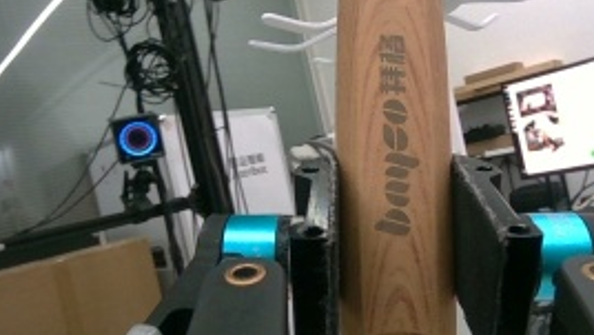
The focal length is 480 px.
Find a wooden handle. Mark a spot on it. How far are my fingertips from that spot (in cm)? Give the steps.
Where the fingertips would meet: at (381, 207), depth ≈ 11.2 cm
Wooden handle: at (393, 140), depth ≈ 9.6 cm
Forward = object depth - fingertip depth = 9.6 - 11.2 = -1.6 cm
Right of the fingertips ≈ 0.1 cm
Down from the fingertips ≈ -1.4 cm
Total distance = √(forward² + right² + down²) = √((-1.6)² + 0.1² + (-1.4)²) = 2.1 cm
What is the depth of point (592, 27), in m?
2.27
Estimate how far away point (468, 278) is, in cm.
9.0
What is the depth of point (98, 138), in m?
2.50
